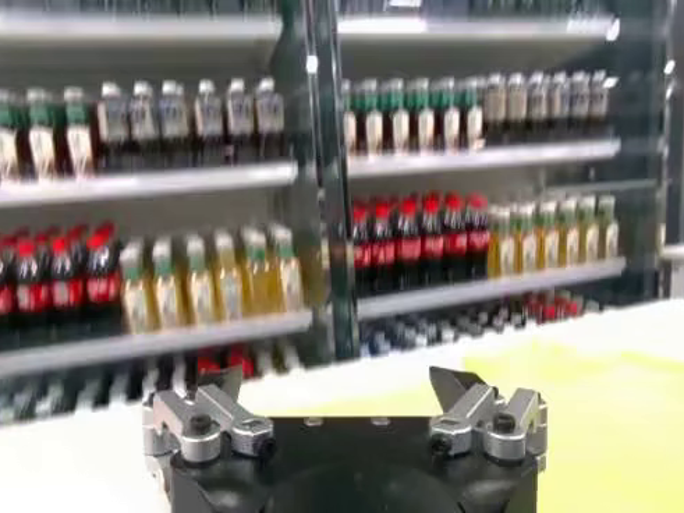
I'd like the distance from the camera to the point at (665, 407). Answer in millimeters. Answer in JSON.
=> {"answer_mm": 409}
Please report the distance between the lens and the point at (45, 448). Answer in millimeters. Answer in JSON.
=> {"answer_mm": 354}
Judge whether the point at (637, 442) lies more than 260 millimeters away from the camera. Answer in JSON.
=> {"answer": true}
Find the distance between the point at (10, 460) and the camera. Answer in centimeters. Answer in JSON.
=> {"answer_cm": 34.0}
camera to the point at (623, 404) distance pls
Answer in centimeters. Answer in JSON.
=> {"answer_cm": 41.3}
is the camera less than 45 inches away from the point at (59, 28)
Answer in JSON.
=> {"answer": true}
